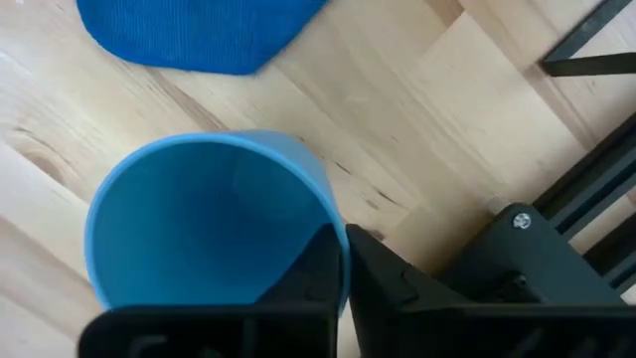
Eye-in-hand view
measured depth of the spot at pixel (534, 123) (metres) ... 0.19
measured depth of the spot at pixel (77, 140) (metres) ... 0.18
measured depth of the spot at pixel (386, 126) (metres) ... 0.19
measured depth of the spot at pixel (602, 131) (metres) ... 0.19
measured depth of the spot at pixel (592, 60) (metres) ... 0.15
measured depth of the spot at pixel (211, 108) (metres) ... 0.18
